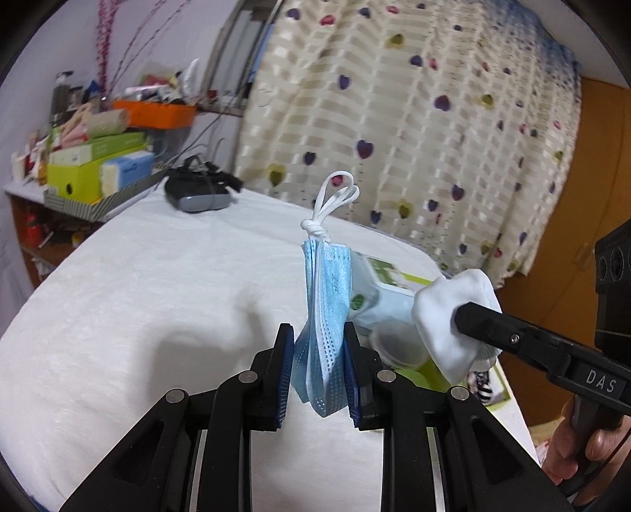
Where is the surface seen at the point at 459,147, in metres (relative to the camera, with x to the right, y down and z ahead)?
(0.499, -0.414, 0.660)

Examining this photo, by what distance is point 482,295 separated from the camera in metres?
0.128

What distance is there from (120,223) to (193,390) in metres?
0.339

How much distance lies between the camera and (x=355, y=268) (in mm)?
361

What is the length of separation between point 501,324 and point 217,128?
0.906m

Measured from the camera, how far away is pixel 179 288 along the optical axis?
27.6 centimetres

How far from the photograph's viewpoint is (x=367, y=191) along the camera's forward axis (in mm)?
785

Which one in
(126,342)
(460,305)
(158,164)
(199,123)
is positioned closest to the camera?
(460,305)

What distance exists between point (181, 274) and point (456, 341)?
32.0 centimetres

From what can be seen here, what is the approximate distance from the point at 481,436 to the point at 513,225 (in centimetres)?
114.0

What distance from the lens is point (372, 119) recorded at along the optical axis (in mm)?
668

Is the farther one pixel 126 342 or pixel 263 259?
pixel 263 259

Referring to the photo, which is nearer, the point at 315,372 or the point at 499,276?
the point at 315,372

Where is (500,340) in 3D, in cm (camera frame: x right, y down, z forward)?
(9.9, 4.0, 9.8)

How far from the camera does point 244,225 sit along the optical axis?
461 mm

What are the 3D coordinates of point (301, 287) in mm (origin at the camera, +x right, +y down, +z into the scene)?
(-21, 31, 363)

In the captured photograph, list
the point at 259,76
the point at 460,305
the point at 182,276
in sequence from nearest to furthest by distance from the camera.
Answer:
the point at 460,305, the point at 182,276, the point at 259,76

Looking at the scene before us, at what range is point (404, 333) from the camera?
0.259m

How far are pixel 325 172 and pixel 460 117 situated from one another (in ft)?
1.728

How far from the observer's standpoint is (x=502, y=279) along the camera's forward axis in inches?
35.47

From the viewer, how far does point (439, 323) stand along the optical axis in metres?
0.131

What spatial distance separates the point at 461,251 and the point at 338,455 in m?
0.998

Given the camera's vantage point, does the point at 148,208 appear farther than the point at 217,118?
No
